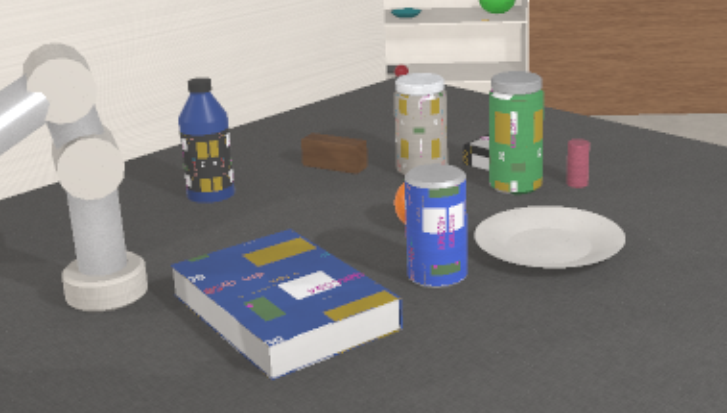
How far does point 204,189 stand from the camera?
4.462 feet

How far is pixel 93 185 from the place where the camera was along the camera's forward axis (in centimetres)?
104.8

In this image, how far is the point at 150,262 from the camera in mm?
1205

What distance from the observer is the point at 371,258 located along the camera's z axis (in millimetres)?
1185

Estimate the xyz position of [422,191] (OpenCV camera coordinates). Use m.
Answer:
(0.062, -0.016, 1.064)

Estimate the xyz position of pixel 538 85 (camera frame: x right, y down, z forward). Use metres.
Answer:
(0.223, -0.154, 1.294)

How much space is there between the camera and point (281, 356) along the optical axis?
956 mm

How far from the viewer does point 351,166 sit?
4.718 feet

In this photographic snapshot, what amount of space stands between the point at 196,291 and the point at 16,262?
28.3cm

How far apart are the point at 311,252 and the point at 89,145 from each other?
26.0 cm

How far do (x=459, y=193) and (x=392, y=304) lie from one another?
144 millimetres

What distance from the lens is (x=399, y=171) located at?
1421mm

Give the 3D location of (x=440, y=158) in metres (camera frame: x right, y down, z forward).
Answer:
(0.106, -0.066, 1.403)

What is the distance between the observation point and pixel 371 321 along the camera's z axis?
3.299 ft

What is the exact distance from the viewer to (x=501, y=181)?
133.7 centimetres
